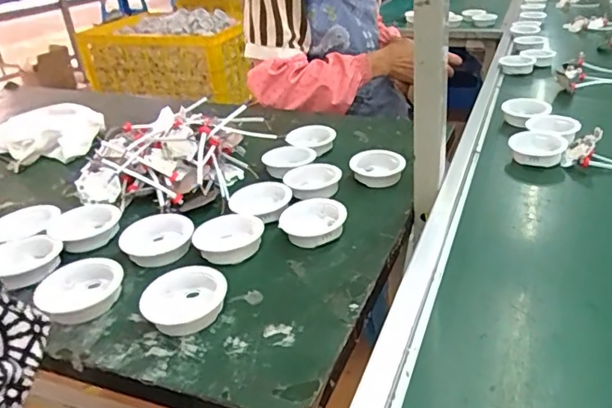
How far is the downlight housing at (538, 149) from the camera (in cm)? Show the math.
Opposite edges: (508, 140), (567, 148)
True size: about 8.2 cm
Apparent size = sqrt((567 - 508)^2 + (148 - 140)^2) = 60 px
Focal length: about 520 px
Depth = focal length * true size / apparent size = 520 * 8.2 / 60 = 71.1 cm
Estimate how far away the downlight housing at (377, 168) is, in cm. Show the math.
Opposite edges: (348, 164), (406, 164)
True size: about 7.7 cm
Apparent size = 406 - 348 = 58 px
Depth = focal length * true size / apparent size = 520 * 7.7 / 58 = 69.0 cm
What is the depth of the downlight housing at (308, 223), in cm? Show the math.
Opposite edges: (278, 220), (345, 220)
True size: about 7.5 cm
Apparent size = 345 - 278 = 67 px
Depth = focal length * true size / apparent size = 520 * 7.5 / 67 = 58.2 cm
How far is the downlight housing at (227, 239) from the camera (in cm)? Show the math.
Opposite edges: (192, 239), (261, 239)
True size: about 7.8 cm
Apparent size = 261 - 192 = 69 px
Depth = focal length * true size / apparent size = 520 * 7.8 / 69 = 58.8 cm
